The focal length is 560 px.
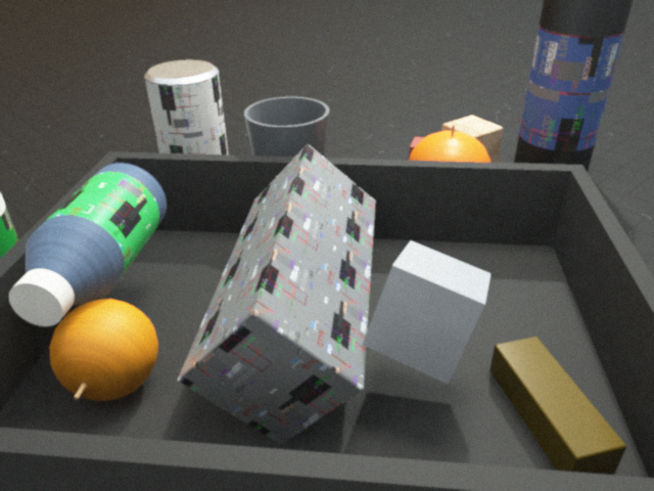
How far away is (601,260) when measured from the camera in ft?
1.242

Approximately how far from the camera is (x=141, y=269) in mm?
469

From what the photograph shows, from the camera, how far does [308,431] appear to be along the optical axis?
13.01 inches

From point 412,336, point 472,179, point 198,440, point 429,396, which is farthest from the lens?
point 472,179

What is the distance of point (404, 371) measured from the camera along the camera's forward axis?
1.208 ft

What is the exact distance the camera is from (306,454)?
23.4 centimetres

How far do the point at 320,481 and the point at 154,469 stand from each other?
0.226ft

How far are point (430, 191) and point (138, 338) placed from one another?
261mm

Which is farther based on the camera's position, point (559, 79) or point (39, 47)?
point (39, 47)

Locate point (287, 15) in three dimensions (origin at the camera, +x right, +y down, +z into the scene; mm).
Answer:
(-91, -531, 1302)

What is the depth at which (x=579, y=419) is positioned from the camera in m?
0.305

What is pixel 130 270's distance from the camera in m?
0.468

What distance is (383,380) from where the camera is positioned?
36.3cm

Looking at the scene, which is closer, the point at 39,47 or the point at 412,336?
the point at 412,336

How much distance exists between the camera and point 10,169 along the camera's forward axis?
64.1 centimetres

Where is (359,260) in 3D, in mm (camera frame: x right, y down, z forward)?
(21, 10, 373)

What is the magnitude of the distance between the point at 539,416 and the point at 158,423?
221 millimetres

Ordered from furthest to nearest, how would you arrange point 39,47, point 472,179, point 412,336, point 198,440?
1. point 39,47
2. point 472,179
3. point 198,440
4. point 412,336

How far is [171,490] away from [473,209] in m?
0.331

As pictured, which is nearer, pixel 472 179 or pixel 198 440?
pixel 198 440

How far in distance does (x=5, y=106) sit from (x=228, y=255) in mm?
547

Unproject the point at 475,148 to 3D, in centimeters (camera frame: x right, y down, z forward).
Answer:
(13.4, -8.7, 50.8)

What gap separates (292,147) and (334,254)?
0.155 metres
